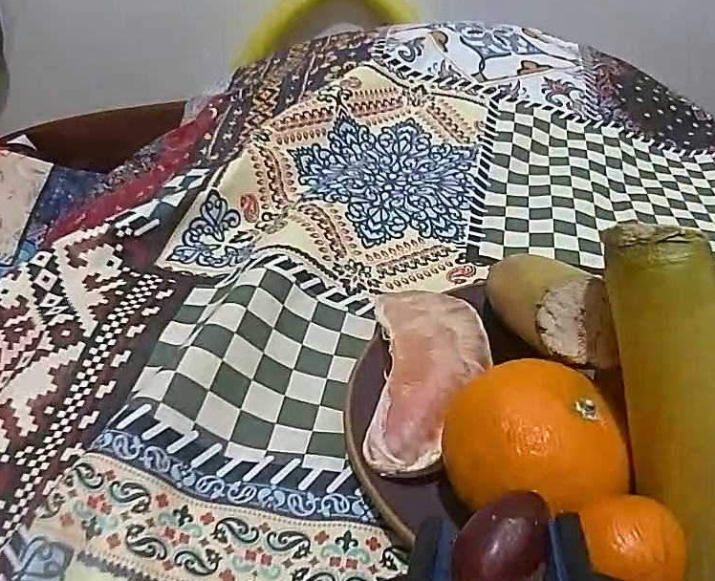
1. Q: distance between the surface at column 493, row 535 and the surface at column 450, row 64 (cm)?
43.0 centimeters
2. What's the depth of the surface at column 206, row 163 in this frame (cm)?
44.7 centimeters
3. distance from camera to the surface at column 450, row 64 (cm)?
46.3 centimeters
